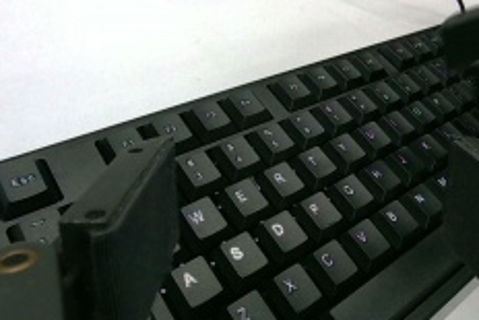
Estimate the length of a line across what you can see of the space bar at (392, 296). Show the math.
True size ~ 1.7 cm
Edges: (376, 275), (406, 314)
Apparent size = sqrt((406 - 376)**2 + (314 - 275)**2) = 49 px
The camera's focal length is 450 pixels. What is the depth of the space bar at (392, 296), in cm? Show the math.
Depth = focal length * true size / apparent size = 450 * 1.7 / 49 = 15.6 cm
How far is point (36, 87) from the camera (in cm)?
19.9
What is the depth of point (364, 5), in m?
0.334
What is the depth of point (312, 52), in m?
0.274
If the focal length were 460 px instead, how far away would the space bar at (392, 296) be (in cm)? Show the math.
Depth = focal length * true size / apparent size = 460 * 1.7 / 49 = 16.0 cm
